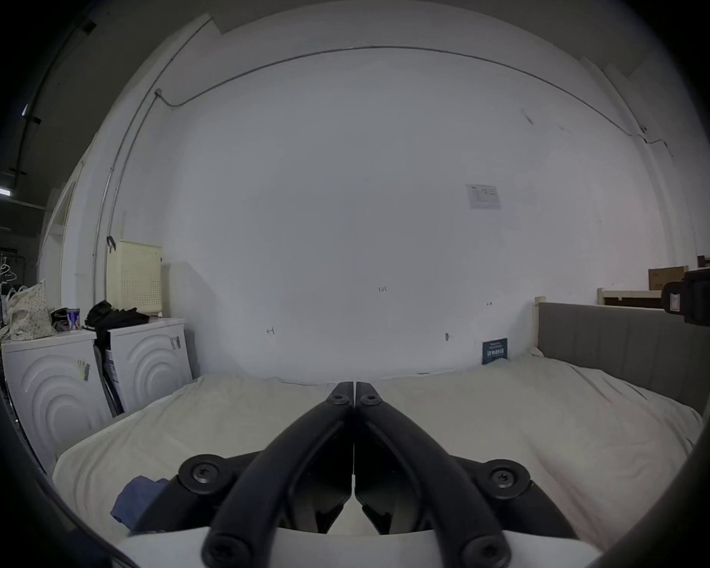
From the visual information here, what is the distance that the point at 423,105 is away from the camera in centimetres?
115.4

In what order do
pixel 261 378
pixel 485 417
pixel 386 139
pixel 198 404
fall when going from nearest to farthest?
pixel 485 417
pixel 198 404
pixel 261 378
pixel 386 139

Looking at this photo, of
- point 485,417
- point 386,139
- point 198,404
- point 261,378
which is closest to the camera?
point 485,417

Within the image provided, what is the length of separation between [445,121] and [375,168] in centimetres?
65.8

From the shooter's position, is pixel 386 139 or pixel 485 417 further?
pixel 386 139

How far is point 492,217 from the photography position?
111.0 cm

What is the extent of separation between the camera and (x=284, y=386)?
967mm

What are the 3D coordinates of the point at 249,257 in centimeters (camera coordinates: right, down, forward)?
(-62.9, -16.2, 121.0)

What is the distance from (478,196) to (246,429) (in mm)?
1605

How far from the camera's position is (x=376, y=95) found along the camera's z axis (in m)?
1.178

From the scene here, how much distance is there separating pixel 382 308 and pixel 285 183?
0.937 meters

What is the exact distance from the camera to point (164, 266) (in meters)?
1.273

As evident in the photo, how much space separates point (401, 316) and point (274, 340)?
0.725 meters

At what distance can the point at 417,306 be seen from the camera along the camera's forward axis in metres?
1.127

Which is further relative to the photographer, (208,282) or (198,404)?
(208,282)

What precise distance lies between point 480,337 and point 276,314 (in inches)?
46.16

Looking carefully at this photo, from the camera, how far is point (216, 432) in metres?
0.520

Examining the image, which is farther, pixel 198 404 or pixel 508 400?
pixel 198 404

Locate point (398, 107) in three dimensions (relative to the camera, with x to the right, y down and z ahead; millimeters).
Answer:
(294, -1219, 1165)

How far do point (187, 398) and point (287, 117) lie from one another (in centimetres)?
179.7

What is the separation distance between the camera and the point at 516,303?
3.546ft

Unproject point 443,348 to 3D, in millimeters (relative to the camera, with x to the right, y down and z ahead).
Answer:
(484, 351, 1106)

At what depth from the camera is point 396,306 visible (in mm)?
1136
